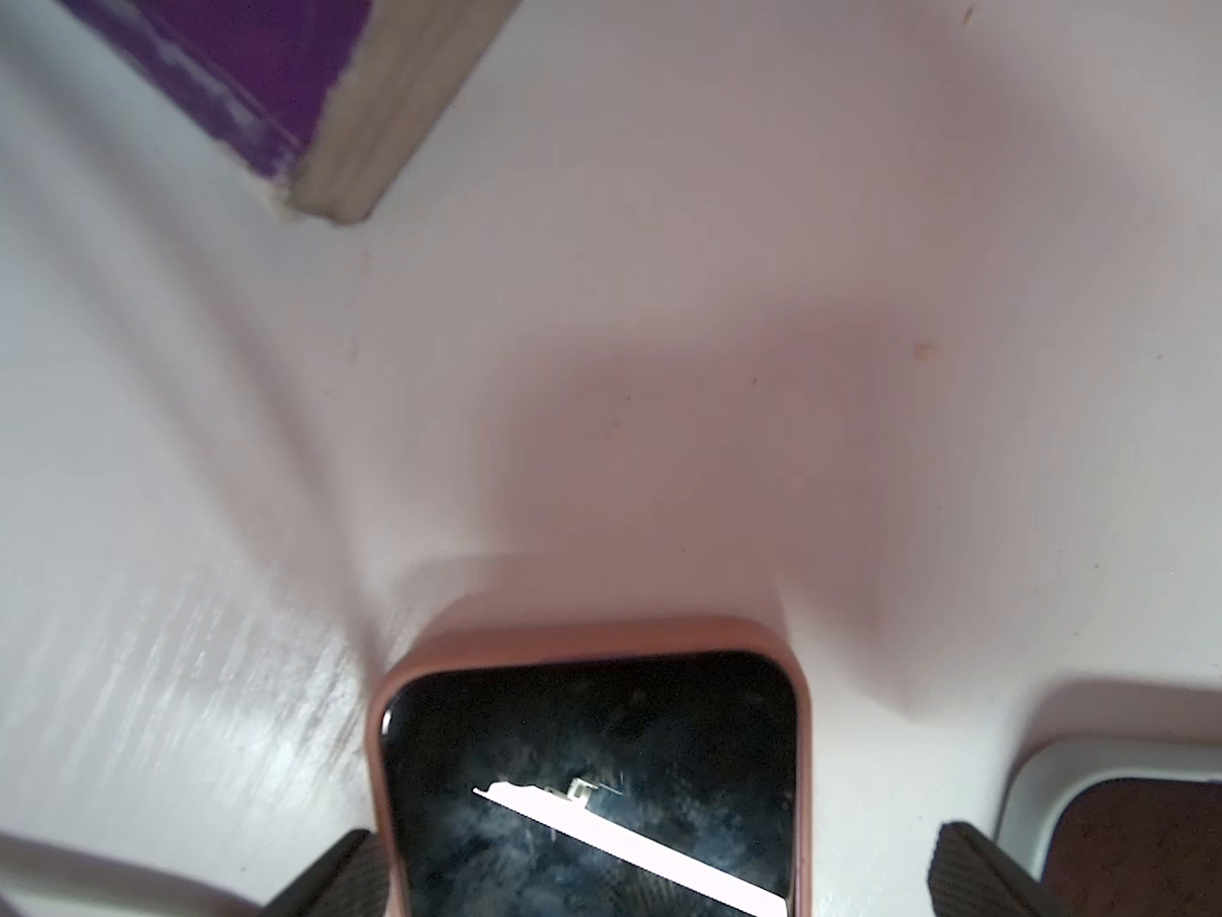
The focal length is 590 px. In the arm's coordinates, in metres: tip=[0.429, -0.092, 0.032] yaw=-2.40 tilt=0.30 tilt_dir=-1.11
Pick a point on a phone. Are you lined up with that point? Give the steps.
Phone: pixel (592, 766)
Spot straight below the gripper: (656, 814)
Gap right in the image ≈ -0.010 m
Gap up in the image ≈ 0.009 m
Image right, in the arm's axes = (cos(yaw), sin(yaw)) = (cos(-2.40), sin(-2.40)) = (-0.737, -0.675)
Image up, in the arm's axes = (-sin(yaw), cos(yaw)) = (0.675, -0.737)
Move = gap right · image right + gap up · image up = -0.010 · (-0.737, -0.675) + 0.009 · (0.675, -0.737) = (0.013, 0.000) m
Target = tip + move = (0.429, -0.092) + (0.013, 0.000) = (0.442, -0.092) m
Distance to move = √(0.013² + 0.000²) = 0.013 m
Lined up (within 0.02 m)? 0.013 < 0.02, so yes
